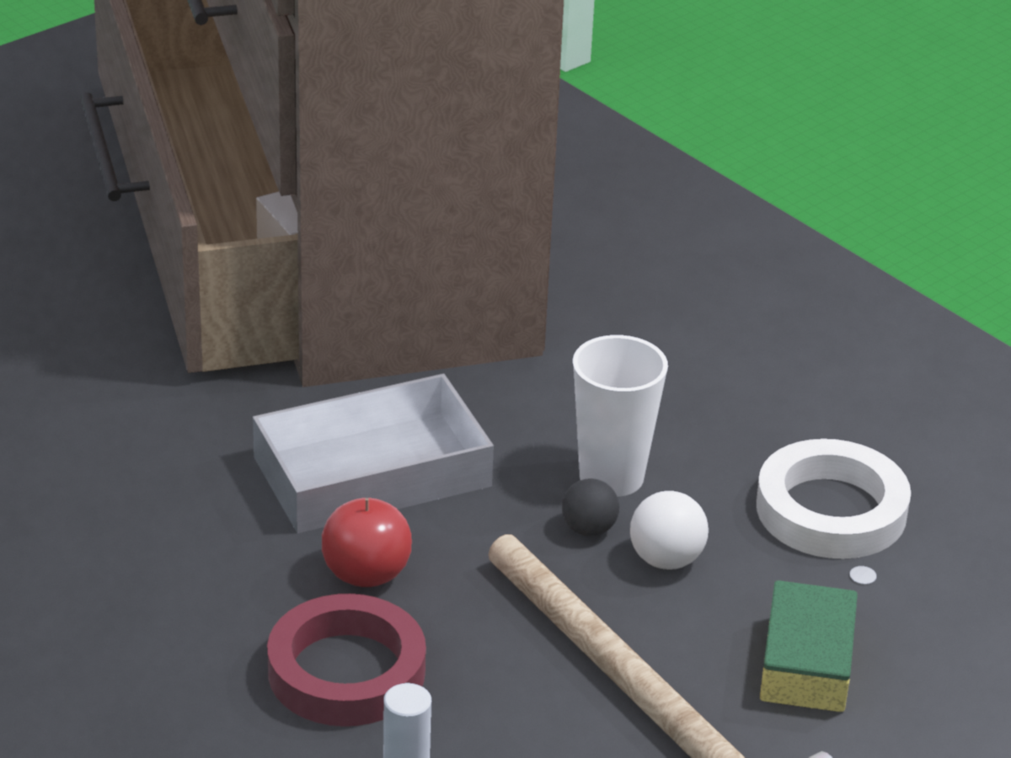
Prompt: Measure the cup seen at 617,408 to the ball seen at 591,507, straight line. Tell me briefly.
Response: ~0.08 metres

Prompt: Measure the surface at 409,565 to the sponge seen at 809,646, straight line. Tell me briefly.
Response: ~0.30 metres

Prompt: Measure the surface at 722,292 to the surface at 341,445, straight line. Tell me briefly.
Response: ~0.39 metres

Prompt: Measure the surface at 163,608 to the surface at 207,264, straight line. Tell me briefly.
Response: ~0.29 metres

